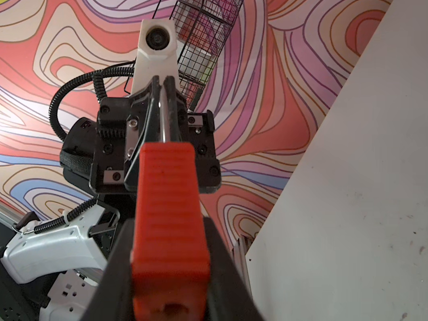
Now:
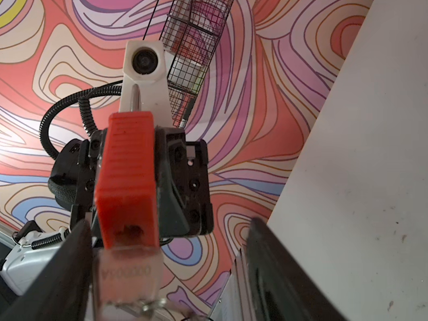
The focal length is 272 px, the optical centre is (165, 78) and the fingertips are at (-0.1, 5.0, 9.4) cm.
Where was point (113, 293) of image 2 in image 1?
out of view
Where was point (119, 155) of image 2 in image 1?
[158, 207]
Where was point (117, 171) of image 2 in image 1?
[157, 231]
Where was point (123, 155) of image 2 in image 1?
[164, 206]
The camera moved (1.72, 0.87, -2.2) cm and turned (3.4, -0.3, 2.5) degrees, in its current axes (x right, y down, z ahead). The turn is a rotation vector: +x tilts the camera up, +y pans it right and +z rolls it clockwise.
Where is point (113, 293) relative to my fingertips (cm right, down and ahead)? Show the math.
In image 1: out of view, so can't triangulate
Depth ≈ 8.7 cm
Right of the camera ≈ -1.6 cm
Down from the camera ≈ 6.5 cm
Offset = (right, down, depth) − fingertips = (-1.6, 6.5, 8.7) − (-0.1, 5.0, 9.4) = (-1.5, 1.5, -0.7) cm
Between the fingers? yes
